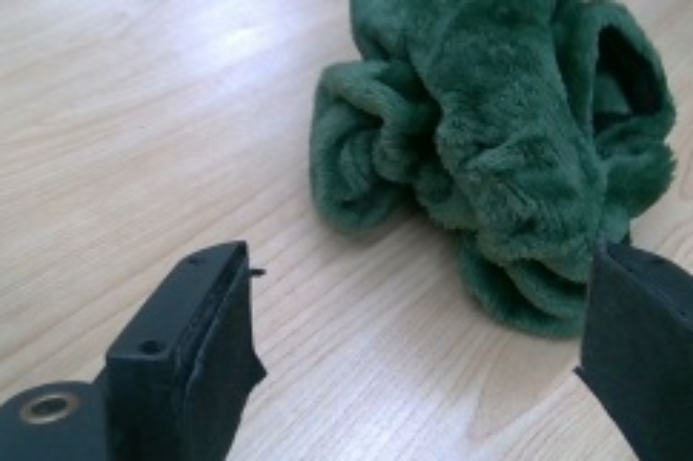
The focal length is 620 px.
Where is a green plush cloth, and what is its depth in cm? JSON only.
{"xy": [496, 118], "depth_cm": 18.4}
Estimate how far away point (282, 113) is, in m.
0.294
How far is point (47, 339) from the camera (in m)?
0.221
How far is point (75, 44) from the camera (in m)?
0.318
